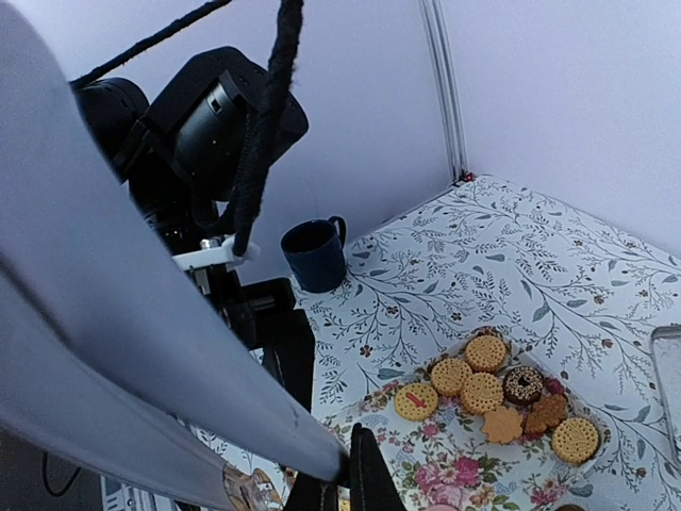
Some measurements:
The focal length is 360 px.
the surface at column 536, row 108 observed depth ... 21.3 inches.
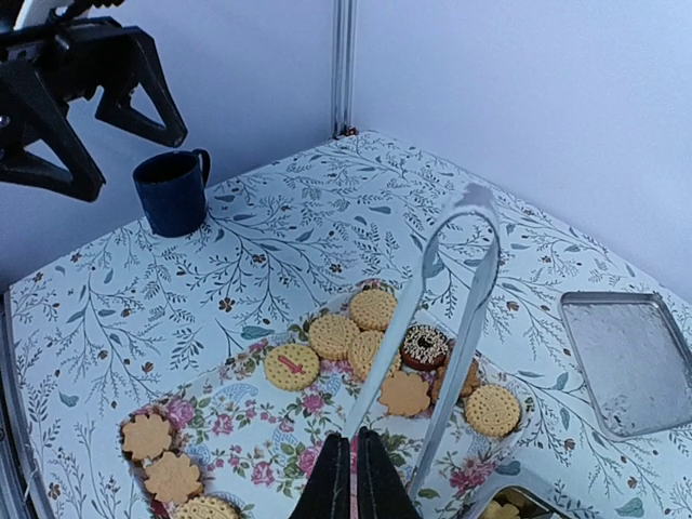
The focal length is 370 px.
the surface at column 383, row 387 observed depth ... 11.2 inches.
